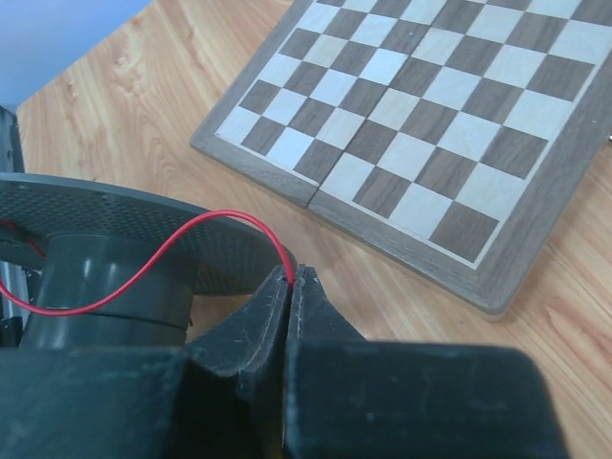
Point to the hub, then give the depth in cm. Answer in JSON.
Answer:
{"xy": [110, 287], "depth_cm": 19.9}

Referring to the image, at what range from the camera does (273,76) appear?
35.9cm

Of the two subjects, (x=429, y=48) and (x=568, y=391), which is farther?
(x=429, y=48)

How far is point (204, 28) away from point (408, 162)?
1.051 ft

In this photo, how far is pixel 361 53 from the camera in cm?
33.2

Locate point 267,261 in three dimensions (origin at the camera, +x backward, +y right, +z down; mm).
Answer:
(-223, -21, 17)

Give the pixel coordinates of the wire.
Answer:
(191, 223)

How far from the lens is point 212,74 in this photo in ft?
1.411

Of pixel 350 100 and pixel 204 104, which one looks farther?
pixel 204 104

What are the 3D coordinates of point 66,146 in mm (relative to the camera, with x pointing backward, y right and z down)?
(-476, -280, -97)

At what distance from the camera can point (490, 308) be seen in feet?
0.754

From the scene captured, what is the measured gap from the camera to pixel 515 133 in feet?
0.857

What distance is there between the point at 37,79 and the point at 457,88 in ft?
1.902

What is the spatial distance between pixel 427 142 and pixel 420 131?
1.1cm

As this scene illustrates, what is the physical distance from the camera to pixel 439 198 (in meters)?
0.264

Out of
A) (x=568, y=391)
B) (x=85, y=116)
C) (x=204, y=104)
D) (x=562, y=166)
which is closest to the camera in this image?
(x=568, y=391)

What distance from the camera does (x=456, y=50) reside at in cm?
30.0

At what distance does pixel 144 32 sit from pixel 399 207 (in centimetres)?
42.0

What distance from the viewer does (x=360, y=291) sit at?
0.286 m
